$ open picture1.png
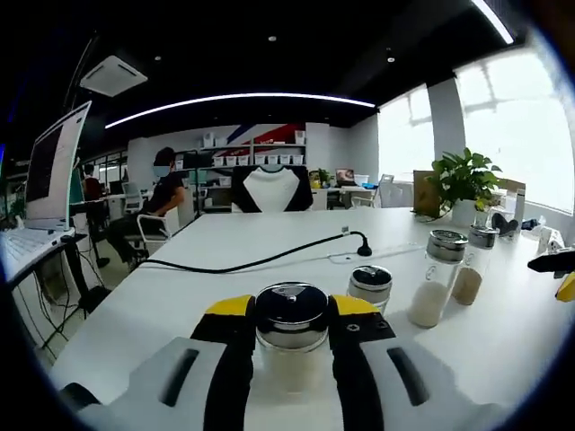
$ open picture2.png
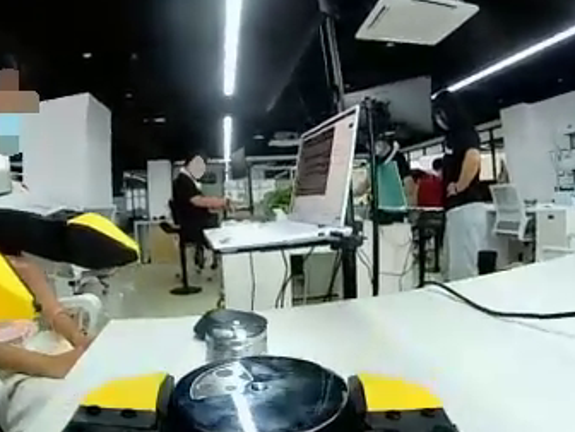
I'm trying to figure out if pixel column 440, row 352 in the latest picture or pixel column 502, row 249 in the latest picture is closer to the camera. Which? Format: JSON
{"estimate": "pixel column 440, row 352 in the latest picture"}

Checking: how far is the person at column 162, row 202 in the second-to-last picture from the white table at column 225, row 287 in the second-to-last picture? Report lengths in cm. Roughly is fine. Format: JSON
{"estimate_cm": 156}

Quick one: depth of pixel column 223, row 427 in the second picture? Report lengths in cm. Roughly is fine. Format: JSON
{"estimate_cm": 8}

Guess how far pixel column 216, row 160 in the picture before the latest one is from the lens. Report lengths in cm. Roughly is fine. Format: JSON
{"estimate_cm": 468}

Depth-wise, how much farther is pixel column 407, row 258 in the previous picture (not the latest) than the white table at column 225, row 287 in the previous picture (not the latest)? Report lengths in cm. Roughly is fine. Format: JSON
{"estimate_cm": 10}

